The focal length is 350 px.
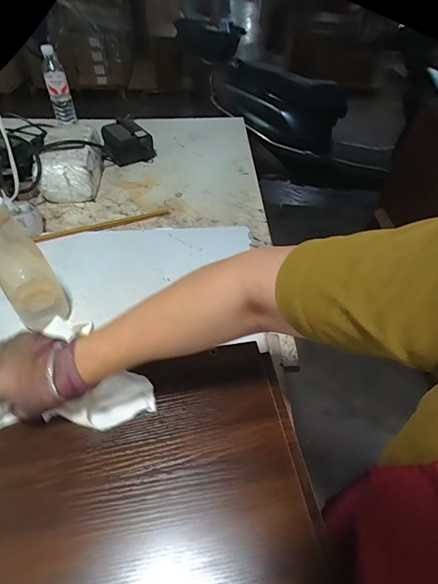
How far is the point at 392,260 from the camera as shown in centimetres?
21.0

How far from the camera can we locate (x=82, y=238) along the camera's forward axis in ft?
2.49

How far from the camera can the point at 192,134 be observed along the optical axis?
118.9cm

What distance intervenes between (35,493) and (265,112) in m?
2.20

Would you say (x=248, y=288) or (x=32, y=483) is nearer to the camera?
(x=248, y=288)

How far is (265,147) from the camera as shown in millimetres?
2247

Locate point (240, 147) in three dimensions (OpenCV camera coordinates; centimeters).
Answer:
(6.8, -46.5, 112.9)

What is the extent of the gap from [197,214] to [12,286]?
0.47 meters

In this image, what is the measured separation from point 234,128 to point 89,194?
618 mm

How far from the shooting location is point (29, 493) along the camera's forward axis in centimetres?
34.6

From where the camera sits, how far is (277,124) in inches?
86.92

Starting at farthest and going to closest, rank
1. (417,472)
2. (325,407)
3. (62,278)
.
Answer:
(325,407), (62,278), (417,472)

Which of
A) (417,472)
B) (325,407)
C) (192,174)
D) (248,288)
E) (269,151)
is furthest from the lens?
(269,151)

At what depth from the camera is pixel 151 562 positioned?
1.041ft

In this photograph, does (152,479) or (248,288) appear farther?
(152,479)

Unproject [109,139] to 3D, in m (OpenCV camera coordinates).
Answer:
(-0.325, -0.452, 1.045)

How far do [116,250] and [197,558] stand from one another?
0.57 metres

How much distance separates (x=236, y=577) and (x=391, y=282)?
0.954 feet

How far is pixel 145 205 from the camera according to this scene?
0.90 metres

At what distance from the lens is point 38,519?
33.1cm

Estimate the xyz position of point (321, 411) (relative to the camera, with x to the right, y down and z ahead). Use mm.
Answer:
(399, 463, 1368)

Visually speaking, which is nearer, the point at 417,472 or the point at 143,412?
the point at 417,472

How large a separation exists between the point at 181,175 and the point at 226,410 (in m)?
0.79
